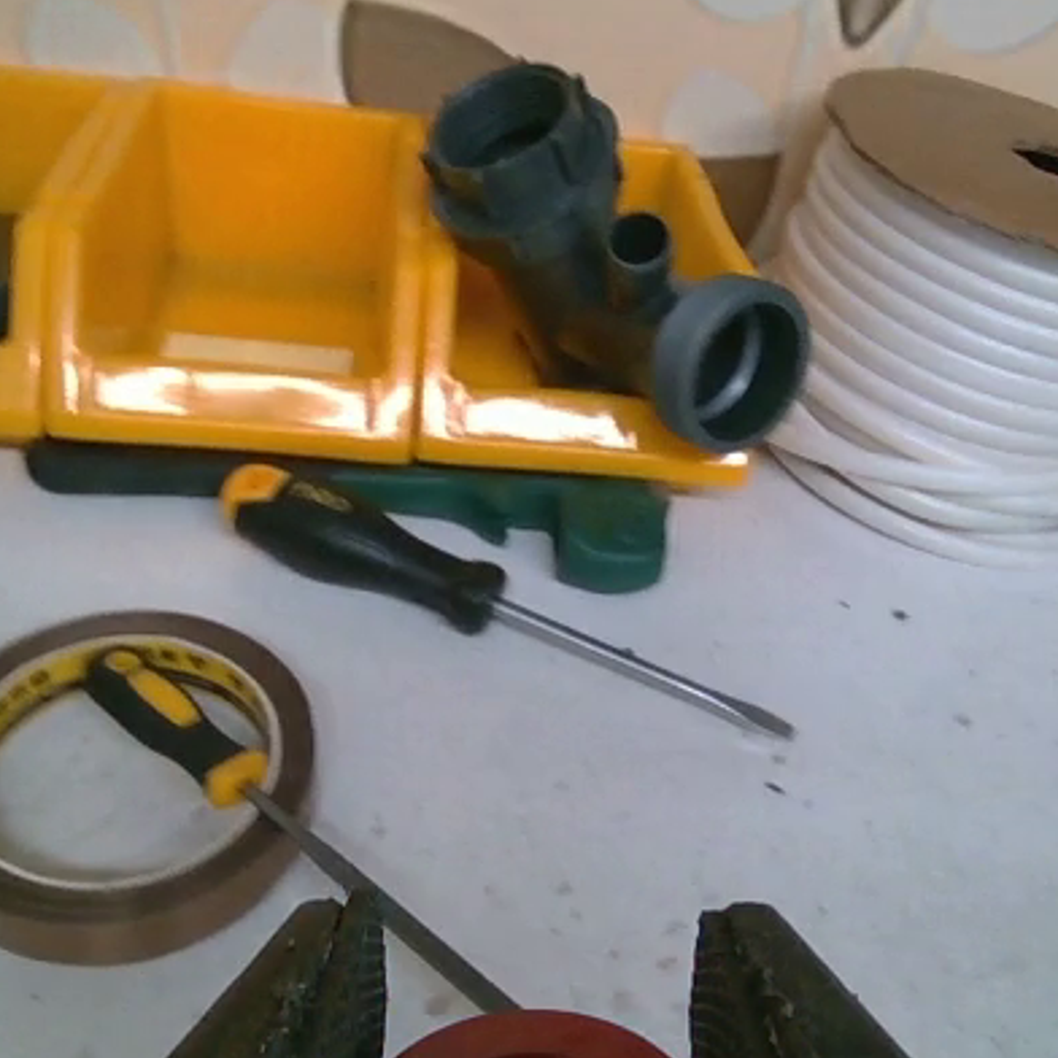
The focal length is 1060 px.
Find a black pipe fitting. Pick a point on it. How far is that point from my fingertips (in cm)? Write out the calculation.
Where the fingertips would meet: pixel (550, 966), depth ≈ 9.5 cm
Black pipe fitting: pixel (522, 165), depth ≈ 32.7 cm
Forward = object depth − fingertip depth = 32.7 − 9.5 = 23.2 cm
Right of the fingertips ≈ -0.7 cm
Down from the fingertips ≈ -16.7 cm
Straight-line distance = √(forward² + right² + down²) = √(23.2² + (-0.7)² + (-16.7)²) = 28.6 cm
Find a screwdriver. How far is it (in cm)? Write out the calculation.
Position in the image: (314, 527)
Edge pixels: (221, 493), (770, 712)
Size in the image = √((770 − 221)² + (712 − 493)²) = 591 px
Actual size ≈ 18.9 cm
Distance from the camera = focal length × actual size ÷ size in the image = 1060 × 18.9 ÷ 591 = 33.9 cm
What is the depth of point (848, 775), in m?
0.32
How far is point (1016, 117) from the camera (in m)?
0.41
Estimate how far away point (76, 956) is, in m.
0.24
